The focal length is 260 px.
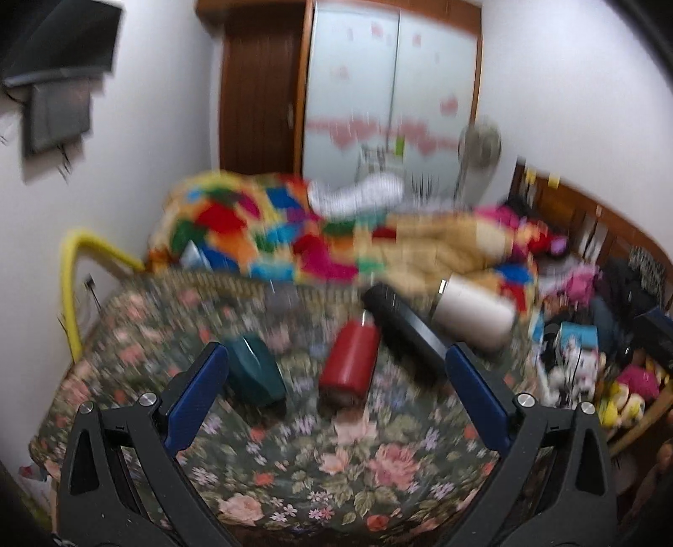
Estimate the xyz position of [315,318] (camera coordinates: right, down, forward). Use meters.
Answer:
(-0.036, 0.078, 0.424)

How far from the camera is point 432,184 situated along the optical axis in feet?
7.113

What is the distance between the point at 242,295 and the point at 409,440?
453 mm

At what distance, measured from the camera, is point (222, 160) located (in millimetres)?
2474

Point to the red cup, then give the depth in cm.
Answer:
(348, 357), 30.2 cm

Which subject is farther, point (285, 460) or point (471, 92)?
point (471, 92)

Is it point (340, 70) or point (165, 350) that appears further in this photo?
point (340, 70)

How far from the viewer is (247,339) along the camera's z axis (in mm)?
297

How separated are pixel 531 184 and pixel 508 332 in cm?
146.6

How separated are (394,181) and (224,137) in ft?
7.077

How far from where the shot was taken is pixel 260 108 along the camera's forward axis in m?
2.211

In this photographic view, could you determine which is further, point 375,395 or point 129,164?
point 129,164

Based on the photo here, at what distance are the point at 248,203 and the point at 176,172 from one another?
1.470 metres

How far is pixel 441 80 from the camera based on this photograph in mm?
1654

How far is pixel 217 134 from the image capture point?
229.2 centimetres

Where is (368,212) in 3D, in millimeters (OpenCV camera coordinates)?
(114, -215, 920)

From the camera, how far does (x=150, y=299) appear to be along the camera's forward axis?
537mm

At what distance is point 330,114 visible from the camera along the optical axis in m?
1.837

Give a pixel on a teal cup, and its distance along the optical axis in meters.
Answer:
(254, 370), 0.272 meters
